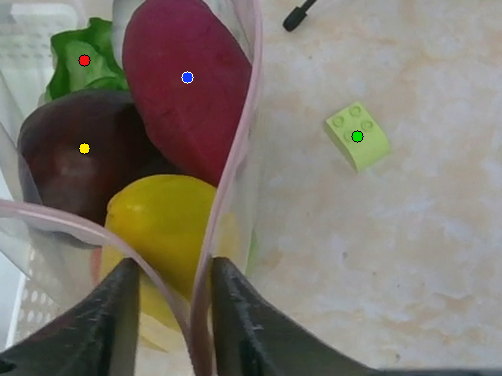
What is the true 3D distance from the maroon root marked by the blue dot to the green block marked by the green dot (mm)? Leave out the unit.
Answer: 263
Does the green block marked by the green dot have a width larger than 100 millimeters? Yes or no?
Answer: no
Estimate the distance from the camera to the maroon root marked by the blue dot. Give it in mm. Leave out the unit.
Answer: 180
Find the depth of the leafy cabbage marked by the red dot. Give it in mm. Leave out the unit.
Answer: 251
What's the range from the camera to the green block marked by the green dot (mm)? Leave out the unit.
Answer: 405
